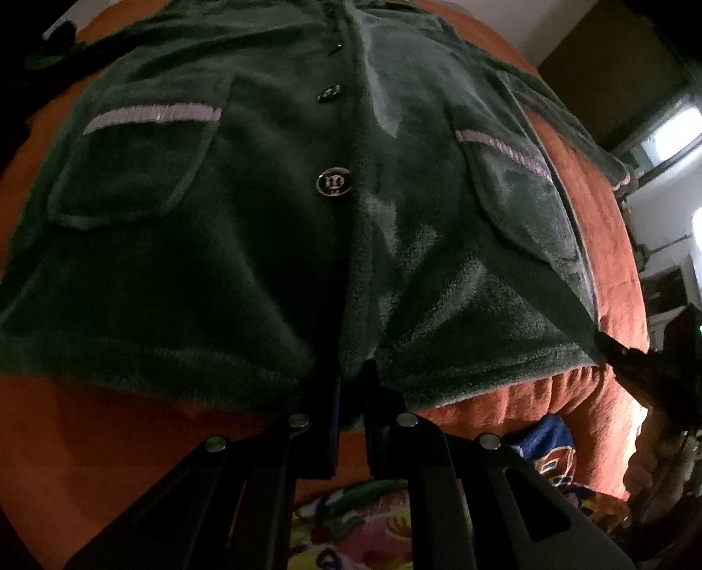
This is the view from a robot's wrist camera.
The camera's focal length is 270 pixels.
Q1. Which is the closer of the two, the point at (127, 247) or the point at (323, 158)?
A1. The point at (127, 247).

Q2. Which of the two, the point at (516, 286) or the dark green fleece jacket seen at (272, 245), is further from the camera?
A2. The point at (516, 286).

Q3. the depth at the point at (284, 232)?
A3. Roughly 4.8 in.

